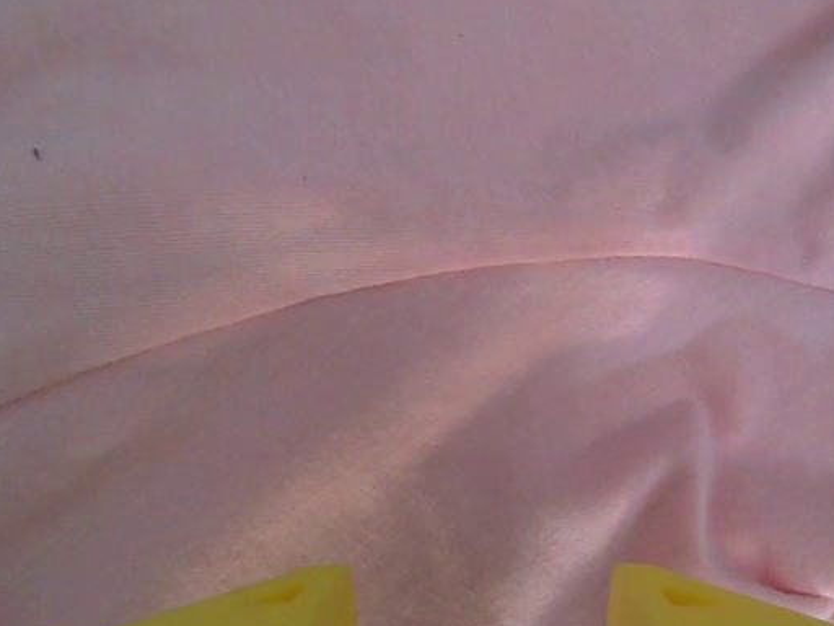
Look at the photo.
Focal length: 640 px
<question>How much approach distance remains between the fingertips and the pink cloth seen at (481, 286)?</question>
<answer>48 millimeters</answer>
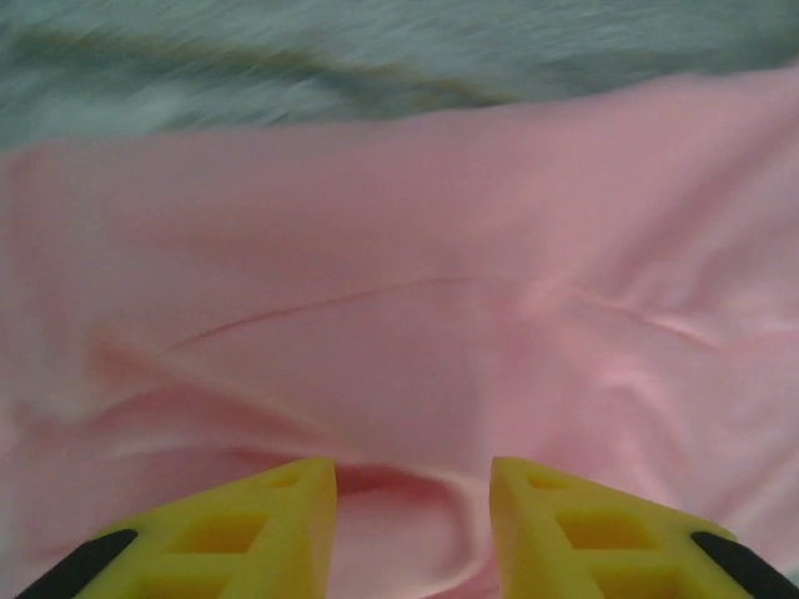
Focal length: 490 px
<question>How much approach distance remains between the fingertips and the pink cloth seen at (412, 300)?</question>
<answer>70 millimeters</answer>
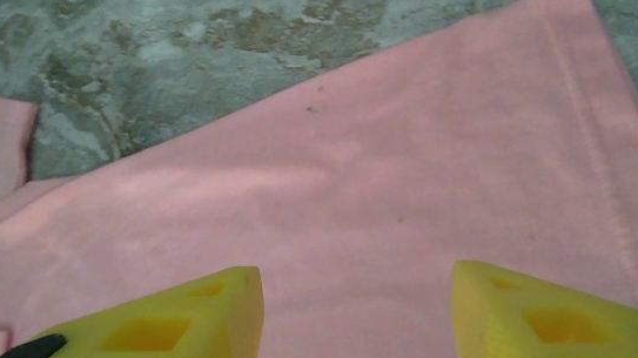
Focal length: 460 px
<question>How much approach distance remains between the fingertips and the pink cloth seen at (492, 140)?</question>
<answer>113 millimeters</answer>
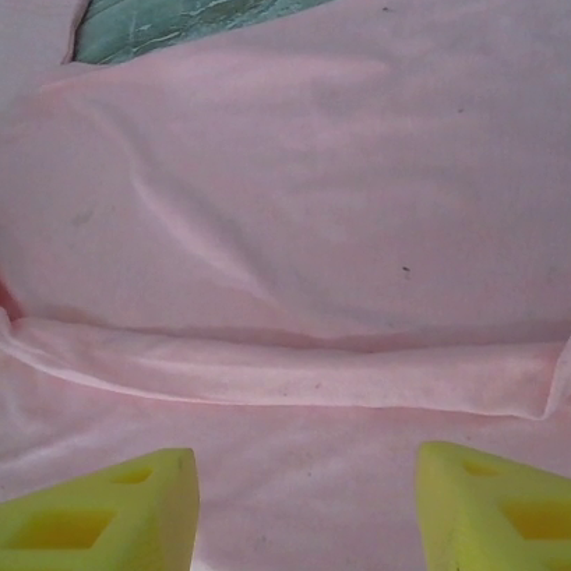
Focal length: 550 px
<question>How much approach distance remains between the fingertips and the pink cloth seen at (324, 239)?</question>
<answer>176 millimeters</answer>
